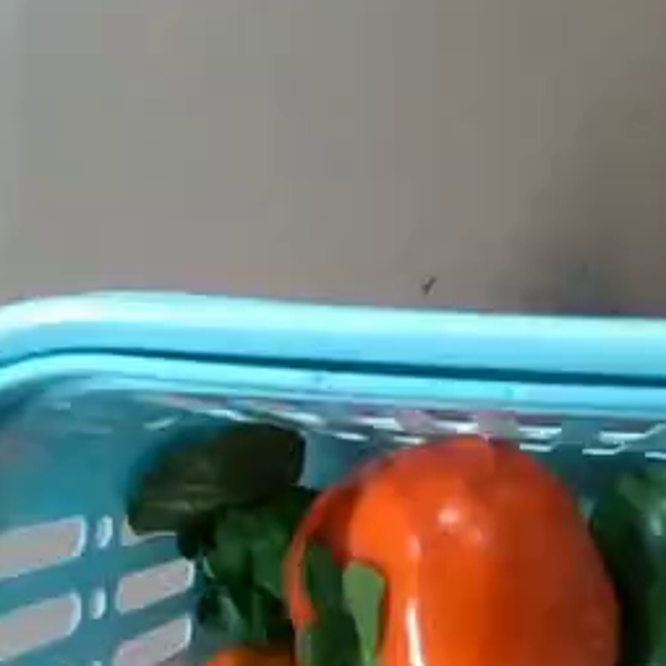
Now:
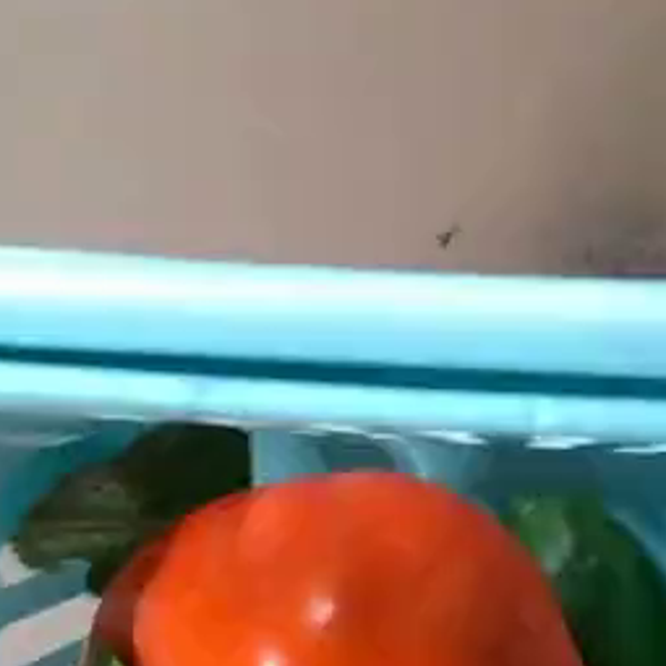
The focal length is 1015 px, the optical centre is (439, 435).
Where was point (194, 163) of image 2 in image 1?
[259, 230]
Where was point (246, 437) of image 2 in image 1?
[301, 440]
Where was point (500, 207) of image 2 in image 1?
[497, 265]
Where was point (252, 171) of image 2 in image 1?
[304, 236]
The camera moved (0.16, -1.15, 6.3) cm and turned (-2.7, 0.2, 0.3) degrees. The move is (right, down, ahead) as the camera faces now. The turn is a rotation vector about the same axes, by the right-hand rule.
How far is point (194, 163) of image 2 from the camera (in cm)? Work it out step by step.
Same point in image 1: (259, 230)
Lens distortion: small
Corrected for the turn = (259, 230) rotated by (2.7, -0.2, -0.3) degrees = (252, 181)
Parallax in x = 252 - 194 = 58 px
Pixels from centre = 252 - 439 = -187 px
Depth = (focal length * move right - pixels from centre * move ahead) / parallax = (1015 * 0.16 - (-187) * 6.3) / 58 = (162.4 - (-1178.1)) / 58 = 1340.5 / 58 = 23.1 cm
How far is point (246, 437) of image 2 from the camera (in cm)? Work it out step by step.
Same point in image 1: (301, 440)
Lens distortion: small
Corrected for the turn = (301, 440) rotated by (2.7, -0.2, -0.3) degrees = (297, 393)
Parallax in x = 297 - 246 = 51 px
Pixels from centre = 297 - 439 = -142 px
Depth = (focal length * move right - pixels from centre * move ahead) / parallax = (1015 * 0.16 - (-142) * 6.3) / 51 = (162.4 - (-894.6)) / 51 = 1057 / 51 = 20.7 cm
